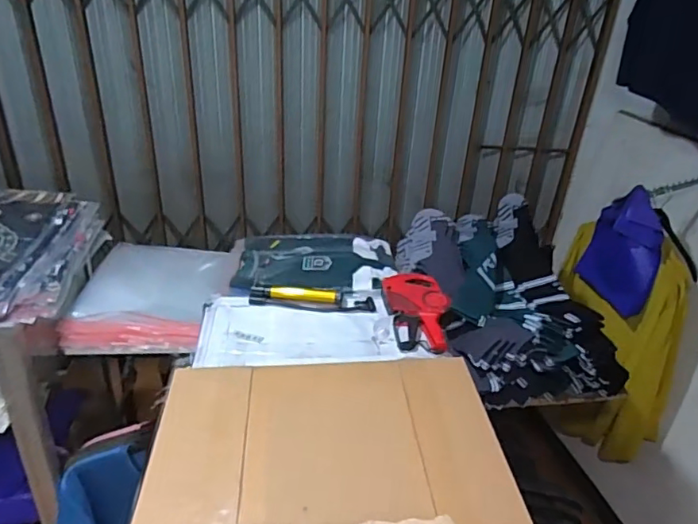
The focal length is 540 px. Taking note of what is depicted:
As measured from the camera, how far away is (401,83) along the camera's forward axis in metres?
2.037

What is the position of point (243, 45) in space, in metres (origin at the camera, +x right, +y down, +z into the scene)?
(-0.363, -0.757, 1.957)

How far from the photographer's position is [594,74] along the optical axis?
6.542 ft

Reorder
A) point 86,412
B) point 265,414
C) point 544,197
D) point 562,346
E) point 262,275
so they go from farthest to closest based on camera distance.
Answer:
point 544,197 > point 86,412 > point 262,275 > point 562,346 > point 265,414

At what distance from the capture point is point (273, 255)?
131.1cm

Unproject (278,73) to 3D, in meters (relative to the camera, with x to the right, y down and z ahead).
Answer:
(-0.251, -0.685, 2.018)

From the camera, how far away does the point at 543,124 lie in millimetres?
2102

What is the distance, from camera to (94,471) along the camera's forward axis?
114.2cm

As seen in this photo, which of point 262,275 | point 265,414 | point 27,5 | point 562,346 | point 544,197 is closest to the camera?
point 265,414

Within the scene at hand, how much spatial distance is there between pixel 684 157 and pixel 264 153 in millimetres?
1463

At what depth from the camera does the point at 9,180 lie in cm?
214.5

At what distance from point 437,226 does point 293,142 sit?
38.93 inches

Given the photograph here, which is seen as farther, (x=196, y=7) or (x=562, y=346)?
(x=196, y=7)

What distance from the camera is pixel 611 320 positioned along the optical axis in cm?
154.1

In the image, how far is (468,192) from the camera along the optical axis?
7.285ft

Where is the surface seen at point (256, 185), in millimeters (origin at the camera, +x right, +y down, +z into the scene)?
(-353, -298, 2172)

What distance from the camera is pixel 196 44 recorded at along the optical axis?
6.407 feet

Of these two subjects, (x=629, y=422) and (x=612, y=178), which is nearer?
(x=629, y=422)

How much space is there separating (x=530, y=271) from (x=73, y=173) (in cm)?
173.0

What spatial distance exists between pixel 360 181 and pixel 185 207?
0.691 m

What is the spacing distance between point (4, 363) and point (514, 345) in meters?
0.901

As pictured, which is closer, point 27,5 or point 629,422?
point 629,422

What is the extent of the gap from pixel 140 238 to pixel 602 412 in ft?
5.948
